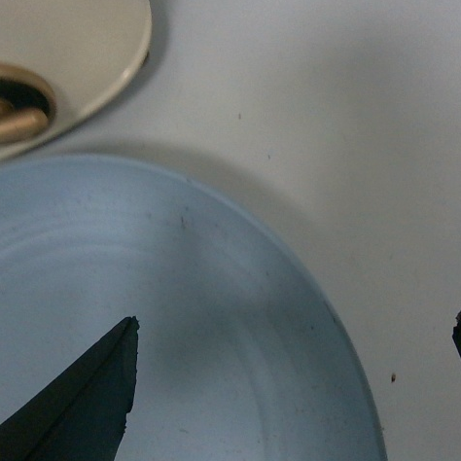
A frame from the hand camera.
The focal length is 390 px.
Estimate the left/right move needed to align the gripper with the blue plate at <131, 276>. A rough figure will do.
6 centimeters to the left

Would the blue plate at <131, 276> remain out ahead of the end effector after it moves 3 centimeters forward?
yes

